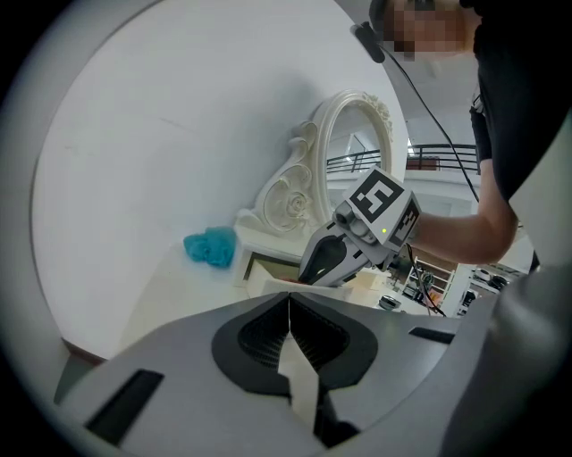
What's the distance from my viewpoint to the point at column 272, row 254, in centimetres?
20.5 centimetres
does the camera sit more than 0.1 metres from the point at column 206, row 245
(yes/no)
yes
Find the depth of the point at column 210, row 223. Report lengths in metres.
0.294 metres
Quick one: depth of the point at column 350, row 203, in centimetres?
16.9 centimetres
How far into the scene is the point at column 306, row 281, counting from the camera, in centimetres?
20.2 centimetres
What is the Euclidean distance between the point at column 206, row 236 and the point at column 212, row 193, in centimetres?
10.1 centimetres
